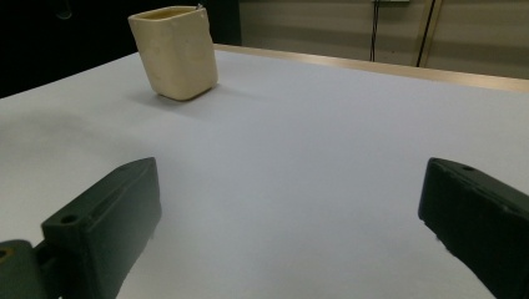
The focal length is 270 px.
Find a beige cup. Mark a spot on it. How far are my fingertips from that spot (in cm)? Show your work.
Where the fingertips would meet: pixel (285, 164), depth ≈ 11.2 cm
Beige cup: pixel (170, 29), depth ≈ 31.9 cm
Ahead = object depth − fingertip depth = 31.9 − 11.2 = 20.7 cm
Right of the fingertips ≈ -12.0 cm
Down from the fingertips ≈ -14.8 cm
Straight-line distance = √(ahead² + right² + down²) = √(20.7² + (-12.0)² + (-14.8)²) = 28.1 cm
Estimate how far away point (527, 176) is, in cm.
21.1
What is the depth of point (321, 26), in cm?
147.0
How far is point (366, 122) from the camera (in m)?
0.294
